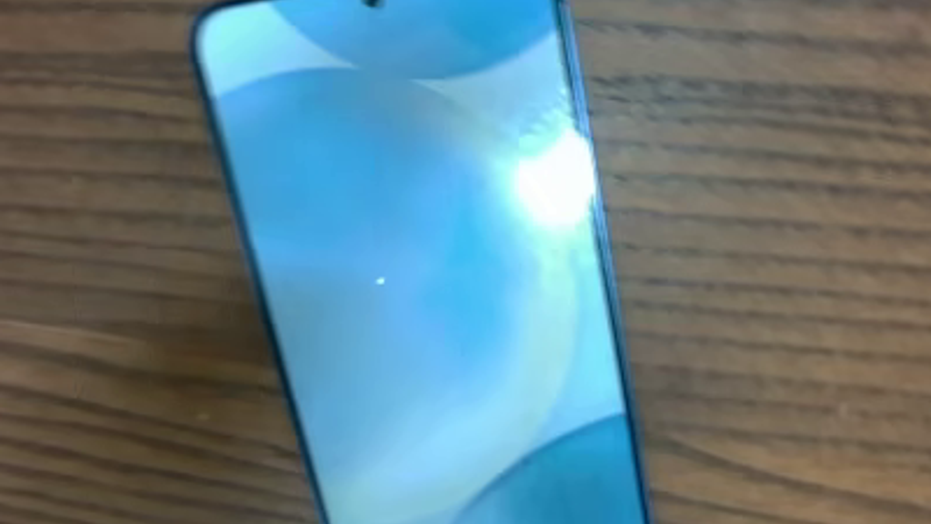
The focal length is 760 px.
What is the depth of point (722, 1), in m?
0.165
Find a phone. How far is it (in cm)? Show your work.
Location: (392, 78)
Edge pixels: (278, 352), (611, 285)
Size in the image = sqrt((611 - 278)**2 + (352 - 285)**2) = 340 px
Physical size ~ 7.4 cm
Depth = focal length * physical size / size in the image = 760 * 7.4 / 340 = 16.5 cm
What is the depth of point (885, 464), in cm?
19.3
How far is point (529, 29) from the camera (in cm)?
15.3
